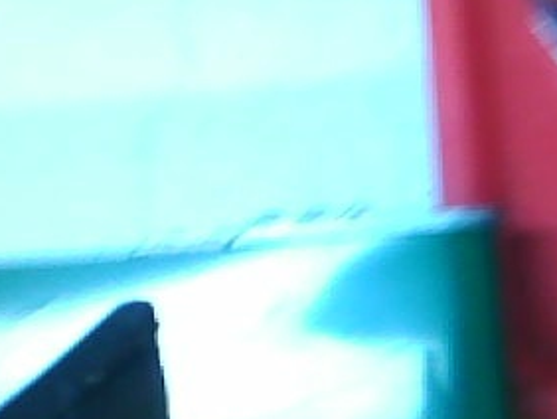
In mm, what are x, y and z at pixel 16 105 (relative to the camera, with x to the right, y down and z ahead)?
(-105, -43, 412)

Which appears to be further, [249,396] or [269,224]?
[269,224]

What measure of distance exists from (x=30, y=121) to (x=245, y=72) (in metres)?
0.089

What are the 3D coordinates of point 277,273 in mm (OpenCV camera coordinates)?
(0, 19, 302)

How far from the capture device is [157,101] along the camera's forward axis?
0.398m

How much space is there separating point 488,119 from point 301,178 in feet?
0.248

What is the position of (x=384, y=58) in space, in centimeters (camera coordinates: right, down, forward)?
(4.1, -5.9, 37.9)

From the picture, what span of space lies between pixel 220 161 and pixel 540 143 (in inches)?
4.88

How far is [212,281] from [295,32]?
0.127 meters

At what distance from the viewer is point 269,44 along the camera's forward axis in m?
0.392

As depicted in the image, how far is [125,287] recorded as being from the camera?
313 mm

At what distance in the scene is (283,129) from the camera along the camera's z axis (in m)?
0.383

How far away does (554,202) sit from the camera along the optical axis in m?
0.349

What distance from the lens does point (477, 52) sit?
0.353 metres

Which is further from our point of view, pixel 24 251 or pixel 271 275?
pixel 24 251

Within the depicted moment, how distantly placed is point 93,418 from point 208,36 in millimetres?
316

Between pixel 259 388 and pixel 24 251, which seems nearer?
pixel 259 388

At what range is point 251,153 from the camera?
384 millimetres

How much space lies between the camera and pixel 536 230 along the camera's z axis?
1.146 ft

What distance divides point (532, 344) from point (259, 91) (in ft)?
0.470

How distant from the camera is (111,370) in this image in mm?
101
